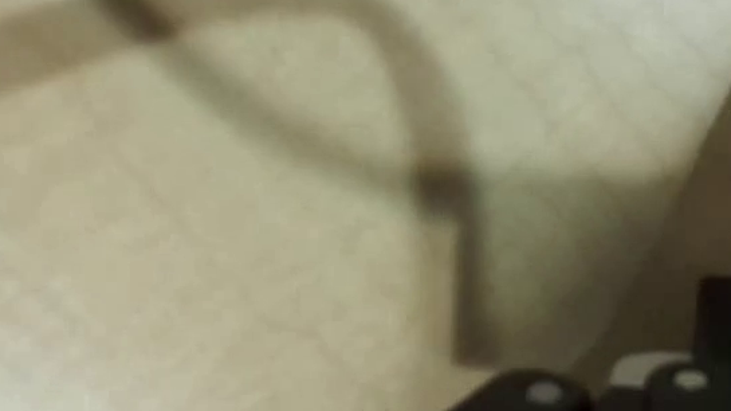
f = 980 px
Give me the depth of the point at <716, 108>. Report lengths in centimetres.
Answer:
I'd estimate 17.1 cm.
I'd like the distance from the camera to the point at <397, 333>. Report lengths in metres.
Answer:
It's roughly 0.172 m from the lens.
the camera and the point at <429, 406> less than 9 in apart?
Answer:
Yes.
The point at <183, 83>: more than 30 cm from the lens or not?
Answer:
No.
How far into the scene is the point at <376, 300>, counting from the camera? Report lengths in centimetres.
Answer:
Roughly 17.1 cm from the viewpoint.
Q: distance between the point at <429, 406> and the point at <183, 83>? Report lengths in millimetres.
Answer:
Around 68 mm, point to point.
